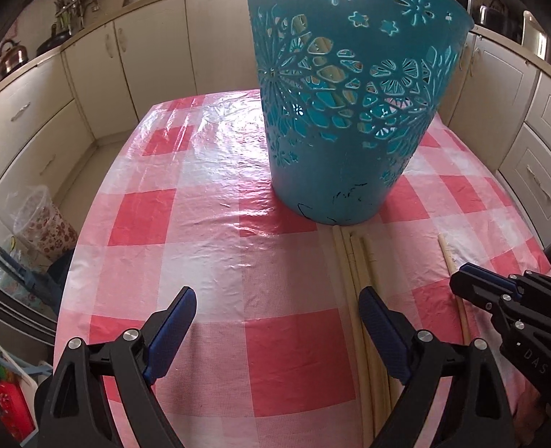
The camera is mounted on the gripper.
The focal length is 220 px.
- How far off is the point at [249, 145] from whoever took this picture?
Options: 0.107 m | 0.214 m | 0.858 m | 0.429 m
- 0.214 m
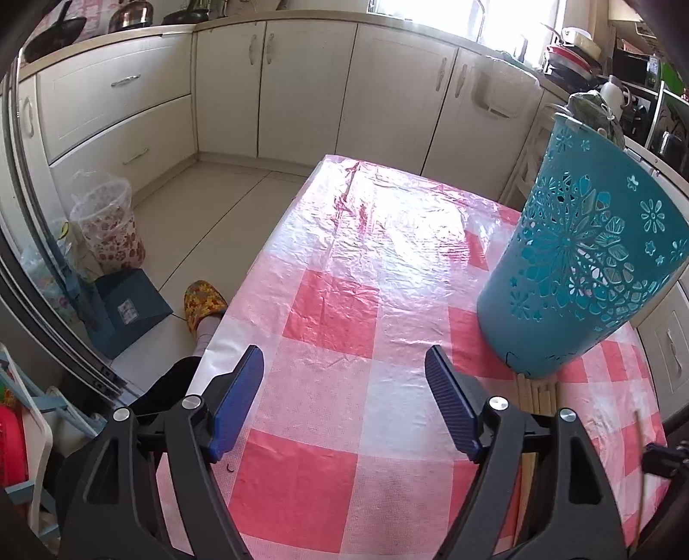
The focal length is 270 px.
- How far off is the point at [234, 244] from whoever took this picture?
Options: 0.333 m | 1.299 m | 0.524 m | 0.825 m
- 0.825 m
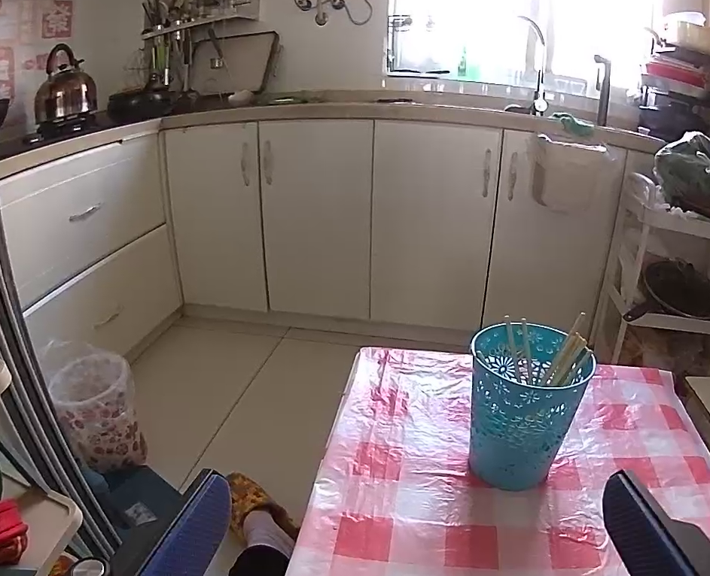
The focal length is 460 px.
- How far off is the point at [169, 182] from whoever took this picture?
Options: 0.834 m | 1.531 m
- 1.531 m
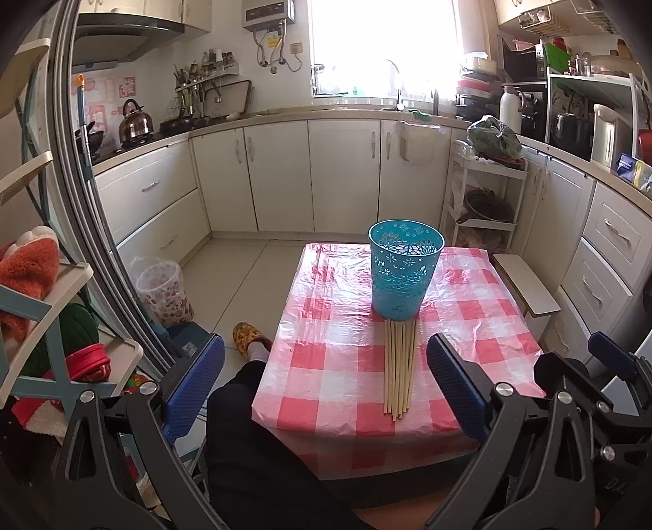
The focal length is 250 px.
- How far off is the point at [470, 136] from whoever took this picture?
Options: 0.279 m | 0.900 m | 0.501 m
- 0.900 m
